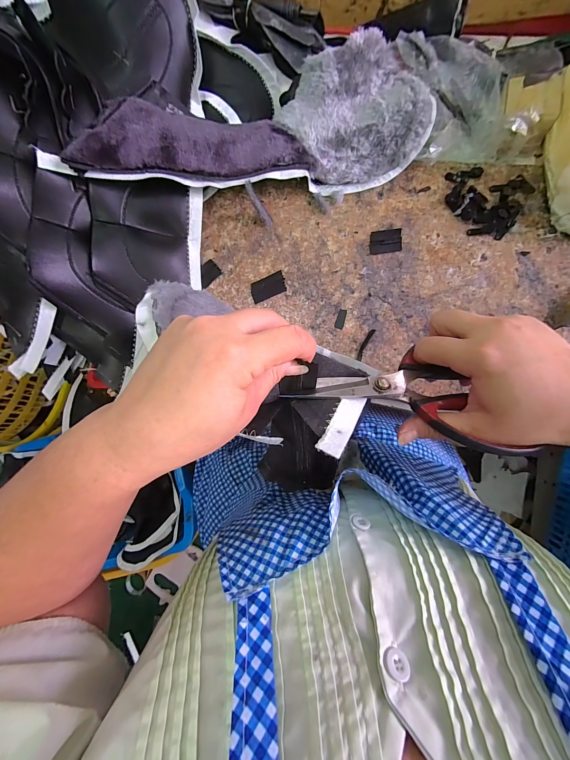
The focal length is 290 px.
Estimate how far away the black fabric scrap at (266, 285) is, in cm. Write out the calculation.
Edge pixels: (251, 295), (285, 280)
Physical span ≈ 4.8 cm
Span in the image = √((285 - 251)² + (295 - 280)²) = 37 px
Distance = focal length · physical span / span in the image = 290 · 4.8 / 37 = 37.6 cm
